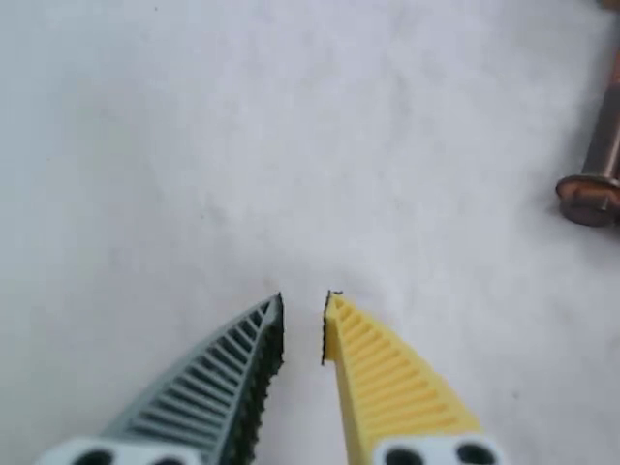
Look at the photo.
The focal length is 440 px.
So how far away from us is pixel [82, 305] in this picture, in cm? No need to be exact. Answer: The depth is 16 cm.
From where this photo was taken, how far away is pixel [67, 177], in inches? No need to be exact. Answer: About 7 in from the camera.
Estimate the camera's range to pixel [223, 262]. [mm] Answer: I'd say 155 mm.
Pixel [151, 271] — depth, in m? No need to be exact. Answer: It's 0.16 m away.
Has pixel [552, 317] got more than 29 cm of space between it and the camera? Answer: No.
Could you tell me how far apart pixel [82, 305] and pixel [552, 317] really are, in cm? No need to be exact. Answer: It's about 16 cm.
